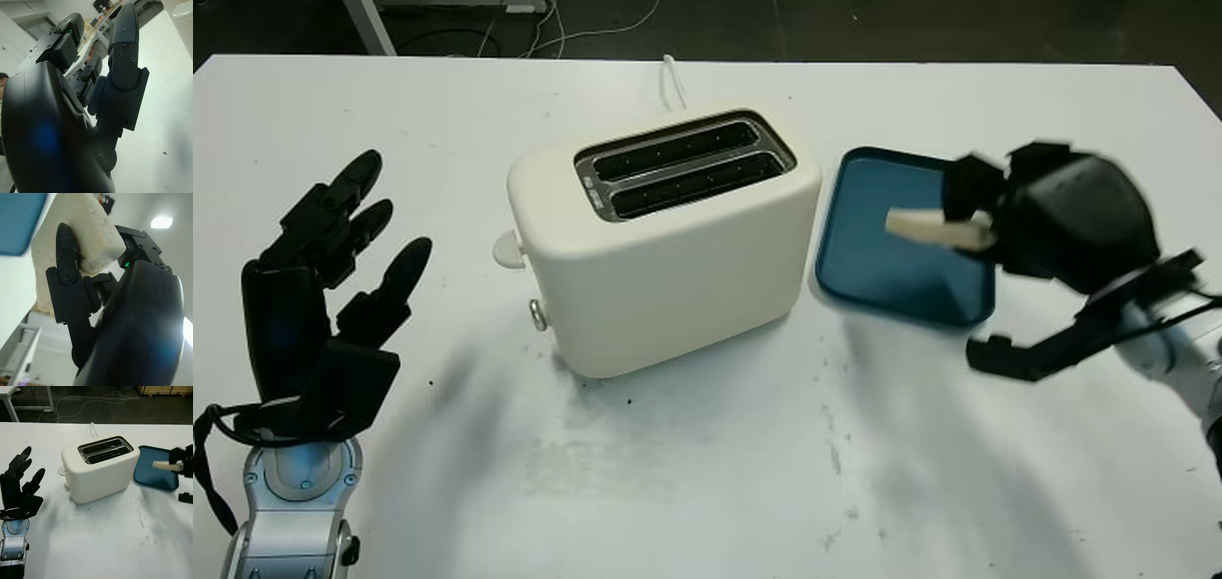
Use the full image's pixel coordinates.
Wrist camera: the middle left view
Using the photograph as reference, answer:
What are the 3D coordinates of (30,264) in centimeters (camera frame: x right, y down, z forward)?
(-20.4, -7.6, 37.3)

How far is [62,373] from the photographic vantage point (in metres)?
3.283

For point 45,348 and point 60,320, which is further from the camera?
point 45,348

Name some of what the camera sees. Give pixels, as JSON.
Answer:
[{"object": "bread", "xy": [82, 237]}]

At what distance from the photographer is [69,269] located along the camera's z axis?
0.264 feet

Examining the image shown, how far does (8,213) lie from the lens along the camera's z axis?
17.9cm

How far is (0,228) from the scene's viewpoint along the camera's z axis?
0.177m

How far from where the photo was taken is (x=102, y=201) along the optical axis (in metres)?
3.404

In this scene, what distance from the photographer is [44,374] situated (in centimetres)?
309.8

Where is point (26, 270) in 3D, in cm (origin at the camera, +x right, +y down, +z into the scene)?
(-20.9, -5.8, 36.1)

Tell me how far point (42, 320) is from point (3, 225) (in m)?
3.770

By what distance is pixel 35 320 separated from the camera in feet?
11.472

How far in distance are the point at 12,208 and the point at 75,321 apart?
0.217 m

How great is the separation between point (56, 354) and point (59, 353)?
8.2cm

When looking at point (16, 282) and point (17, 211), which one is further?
point (16, 282)

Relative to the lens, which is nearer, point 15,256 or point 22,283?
point 15,256

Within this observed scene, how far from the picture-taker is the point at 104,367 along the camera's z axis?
55 mm

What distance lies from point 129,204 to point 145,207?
2.118 feet
